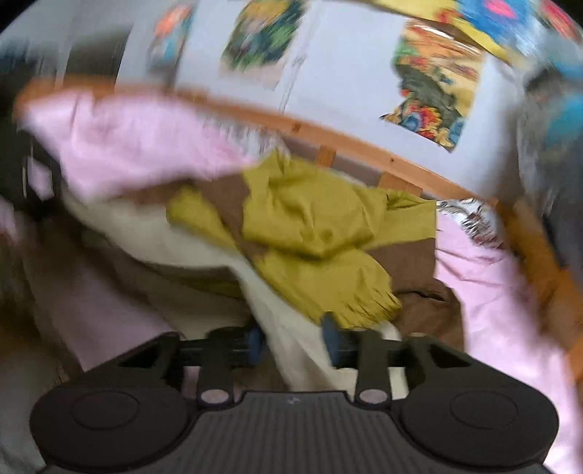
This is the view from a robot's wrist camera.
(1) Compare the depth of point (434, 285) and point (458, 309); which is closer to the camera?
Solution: Point (458, 309), by the look of it.
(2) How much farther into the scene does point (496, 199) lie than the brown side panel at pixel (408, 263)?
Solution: Depth difference is 0.173 m.
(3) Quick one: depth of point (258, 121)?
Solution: Depth: 0.749 m.
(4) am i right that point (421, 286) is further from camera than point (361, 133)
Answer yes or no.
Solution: no
